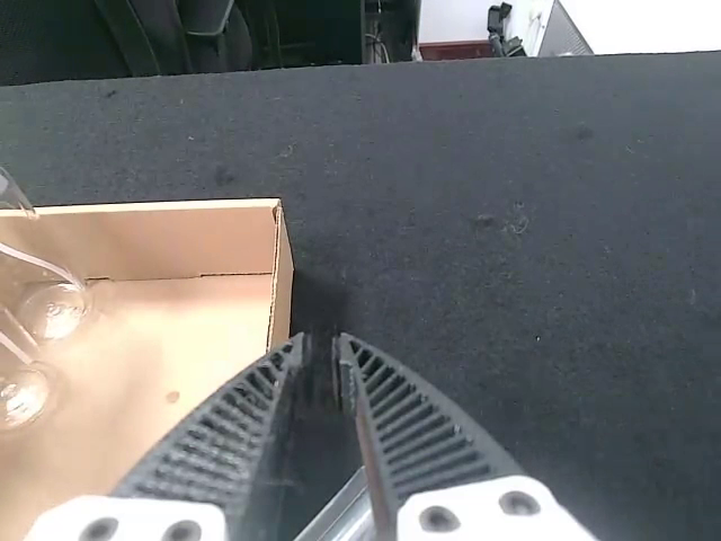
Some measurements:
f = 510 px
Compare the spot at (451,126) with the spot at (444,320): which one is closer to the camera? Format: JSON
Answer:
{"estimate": "spot at (444,320)"}
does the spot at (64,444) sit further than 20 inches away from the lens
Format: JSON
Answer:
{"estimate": false}
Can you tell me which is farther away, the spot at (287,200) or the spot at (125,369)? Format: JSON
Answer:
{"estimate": "spot at (287,200)"}
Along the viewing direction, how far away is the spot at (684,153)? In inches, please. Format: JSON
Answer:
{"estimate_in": 12.5}
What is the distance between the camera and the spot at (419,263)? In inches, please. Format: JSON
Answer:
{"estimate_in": 11.0}
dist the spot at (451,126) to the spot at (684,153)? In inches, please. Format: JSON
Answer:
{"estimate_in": 5.7}
